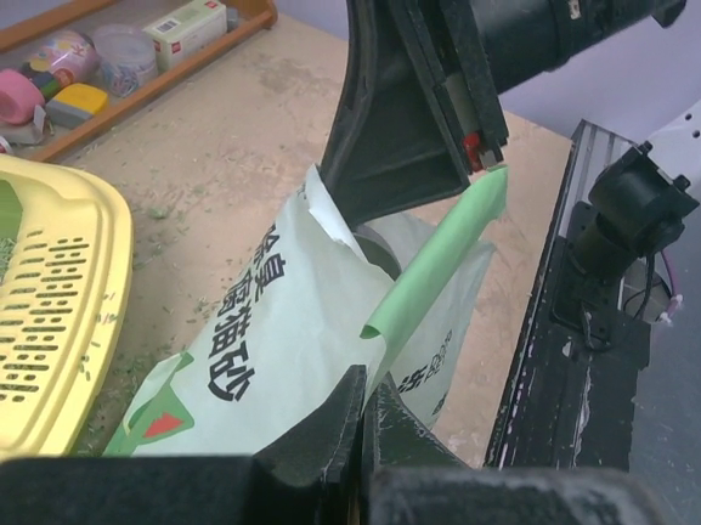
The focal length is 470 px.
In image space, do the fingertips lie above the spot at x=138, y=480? Yes.
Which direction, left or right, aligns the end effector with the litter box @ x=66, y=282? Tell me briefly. The litter box? left.
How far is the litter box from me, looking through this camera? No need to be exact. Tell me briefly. The camera is 0.31 meters from the litter box.
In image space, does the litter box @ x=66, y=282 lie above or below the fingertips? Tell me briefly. In the picture, the litter box @ x=66, y=282 is above the fingertips.
